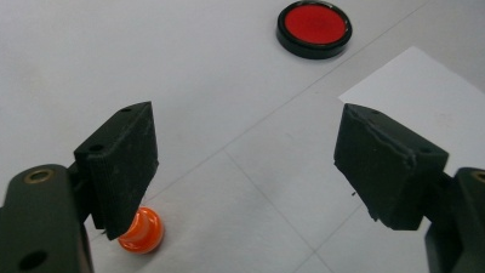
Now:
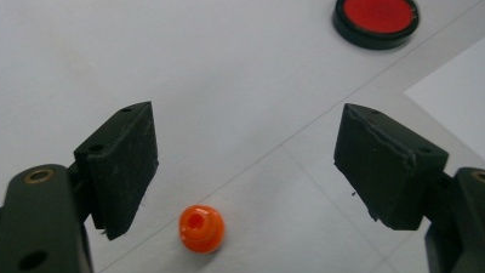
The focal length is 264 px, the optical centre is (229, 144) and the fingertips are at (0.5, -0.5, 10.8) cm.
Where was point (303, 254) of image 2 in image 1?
[239, 250]
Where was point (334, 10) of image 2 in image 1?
[276, 24]
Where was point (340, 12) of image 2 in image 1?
[281, 27]
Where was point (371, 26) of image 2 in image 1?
[310, 38]
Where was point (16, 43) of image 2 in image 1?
out of view
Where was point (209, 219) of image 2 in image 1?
[145, 221]
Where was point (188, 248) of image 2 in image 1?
[126, 249]
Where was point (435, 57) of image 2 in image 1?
[367, 65]
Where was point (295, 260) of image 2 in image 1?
[231, 256]
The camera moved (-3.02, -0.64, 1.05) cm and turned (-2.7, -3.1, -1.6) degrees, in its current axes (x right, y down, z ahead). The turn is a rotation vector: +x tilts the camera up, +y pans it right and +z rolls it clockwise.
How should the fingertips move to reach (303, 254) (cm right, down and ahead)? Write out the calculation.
Match in image 1: (239, 250)
Lens distortion: small
Corrected for the turn = (239, 250) rotated by (2.7, 3.1, 1.6) degrees = (250, 237)
Shift in x = 250 - 303 = -53 px
Pixels from centre = 250 - 229 = 21 px
Depth = (focal length * move right - pixels from centre * move ahead) / shift = (264 * (-3.02) - 21 * 1.05) / (-53) = (-797.28 - 22.05) / (-53) = -819.33 / (-53) = 15.5 cm
Right of the camera = (x - centre x) * depth / focal length = (303 - 229) * 15.5 / 264 = 4.3 cm
Down from the camera = (y - centre y) * depth / focal length = (254 - 144) * 15.5 / 264 = 6.5 cm
From the fingertips = (right, down, depth) - fingertips = (4.3, 6.5, 15.5) - (0.5, -0.5, 10.8) = (3.8, 7.0, 4.7) cm
If I closed now, would that point be between the fingertips? no
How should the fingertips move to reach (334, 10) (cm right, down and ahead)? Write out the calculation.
Match in image 1: (276, 24)
Lens distortion: small
Corrected for the turn = (276, 24) rotated by (2.7, 3.1, 1.6) degrees = (296, 9)
Shift in x = 296 - 334 = -38 px
Pixels from centre = 296 - 229 = 67 px
Depth = (focal length * move right - pixels from centre * move ahead) / shift = (264 * (-3.02) - 67 * 1.05) / (-38) = (-797.28 - 70.35) / (-38) = -867.63 / (-38) = 22.8 cm
Right of the camera = (x - centre x) * depth / focal length = (334 - 229) * 22.8 / 264 = 9.1 cm
Down from the camera = (y - centre y) * depth / focal length = (10 - 144) * 22.8 / 264 = -11.6 cm
From the fingertips = (right, down, depth) - fingertips = (9.1, -11.6, 22.8) - (0.5, -0.5, 10.8) = (8.6, -11.1, 12.0) cm
If I closed now, would that point be between the fingertips? no
